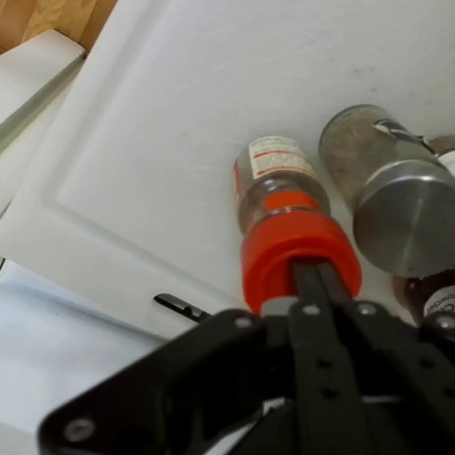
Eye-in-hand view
- If I push the metal-lidded jar at pixel (398, 192) from its left side, will it move toward the centre or away from the centre of the photo?
- Away from the centre.
- Sweeping your eyes across from the left edge, would the red cap at pixel (299, 231) be seen after or before the midpoint?
- After.
- Would the NumPy slice img[:, :img.shape[1] // 2] include the red cap at pixel (299, 231)?
- No.
